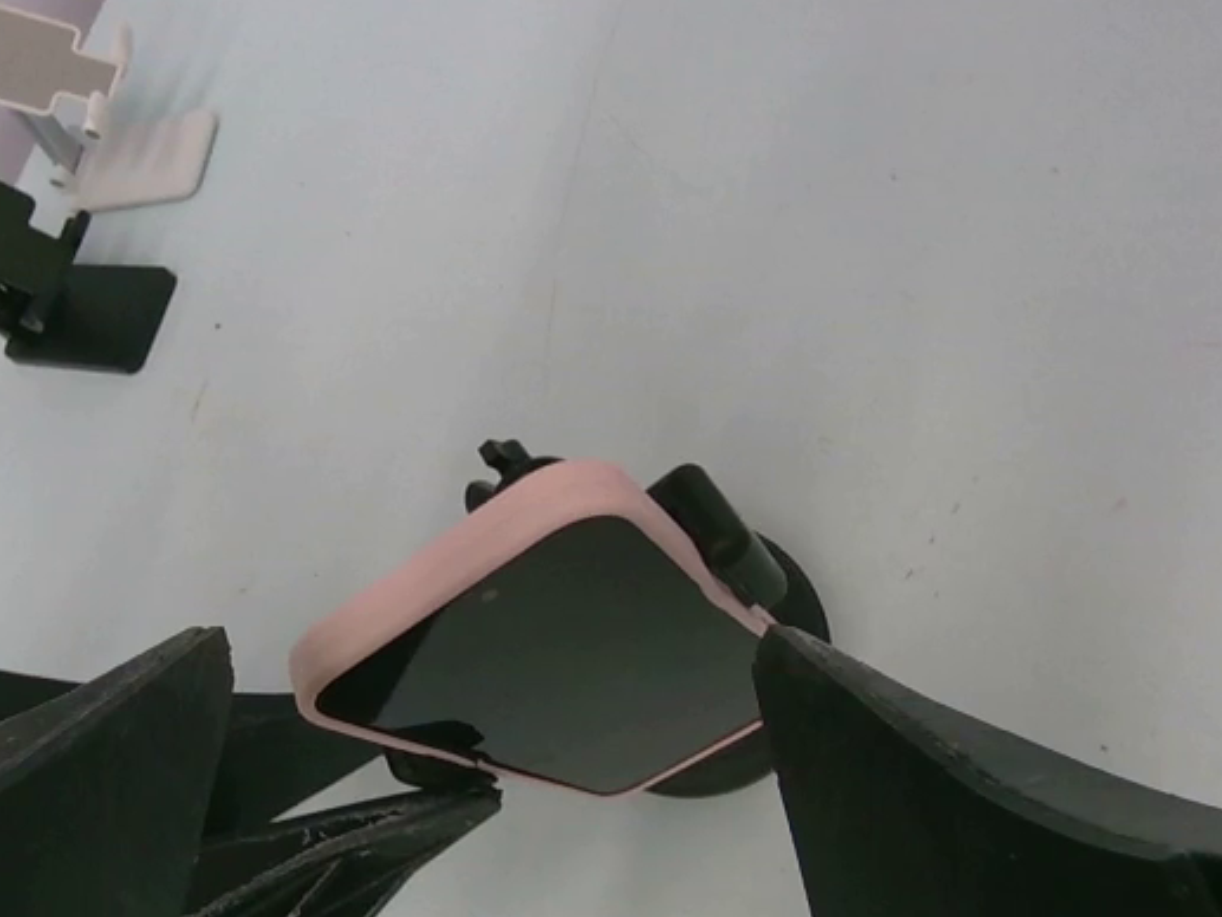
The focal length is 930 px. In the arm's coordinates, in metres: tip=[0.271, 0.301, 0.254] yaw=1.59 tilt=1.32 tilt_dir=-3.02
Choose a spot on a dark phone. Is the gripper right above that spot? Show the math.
Dark phone: pixel (585, 670)
Where the gripper would land: (742, 820)
Error right in the picture ≈ -0.002 m
Error up in the picture ≈ 0.012 m
Picture right, in the arm's axes = (cos(yaw), sin(yaw)) = (cos(1.59), sin(1.59)) = (-0.019, 1.000)
Picture up, in the arm's axes = (-sin(yaw), cos(yaw)) = (-1.000, -0.019)
Move = error right × picture right + error up × picture up = -0.002 × (-0.019, 1.000) + 0.012 × (-1.000, -0.019) = (-0.012, -0.002) m
Target = tip + move = (0.271, 0.301) + (-0.012, -0.002) = (0.259, 0.299) m
Distance to move = √((-0.012)² + (-0.002)²) = 0.012 m
Lined up (within 0.02 m)? 0.012 < 0.02, so yes
